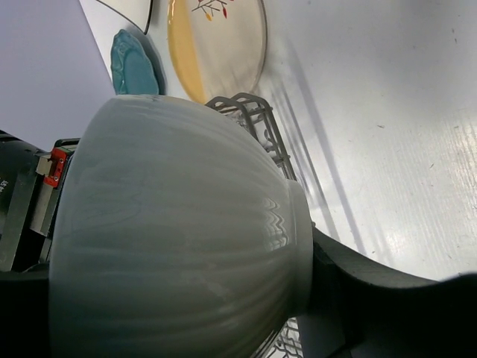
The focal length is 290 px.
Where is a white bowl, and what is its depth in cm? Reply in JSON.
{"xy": [181, 255], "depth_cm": 6.7}
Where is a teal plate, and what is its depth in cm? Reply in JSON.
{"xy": [131, 67], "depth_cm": 61.1}
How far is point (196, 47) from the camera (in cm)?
44.0
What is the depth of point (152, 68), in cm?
53.2
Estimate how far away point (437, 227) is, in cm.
28.2
